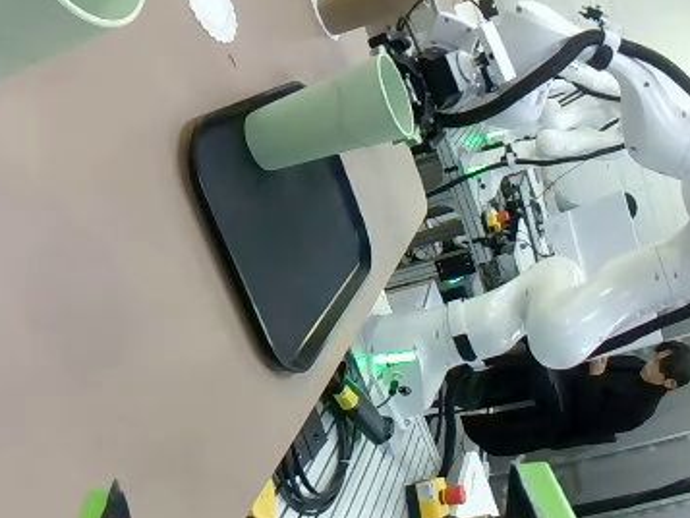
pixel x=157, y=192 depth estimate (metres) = 0.555
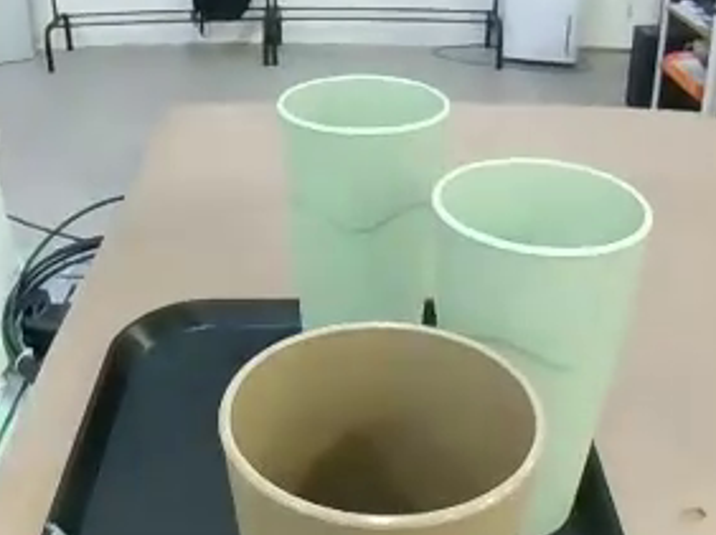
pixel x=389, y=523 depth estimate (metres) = 0.202
